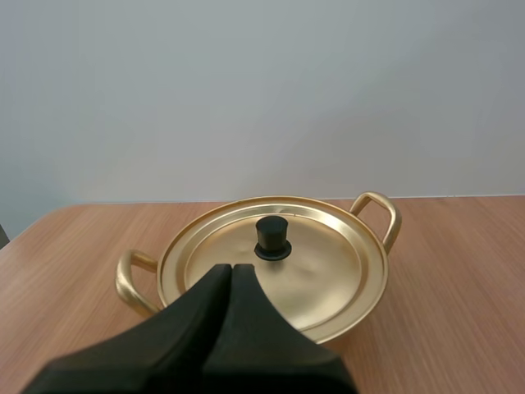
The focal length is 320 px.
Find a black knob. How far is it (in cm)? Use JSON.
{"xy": [272, 248], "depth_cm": 22.2}
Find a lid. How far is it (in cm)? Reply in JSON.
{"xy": [317, 258], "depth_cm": 22.4}
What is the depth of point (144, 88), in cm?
37.6
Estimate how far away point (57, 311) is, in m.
0.29
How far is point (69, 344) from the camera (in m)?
0.27
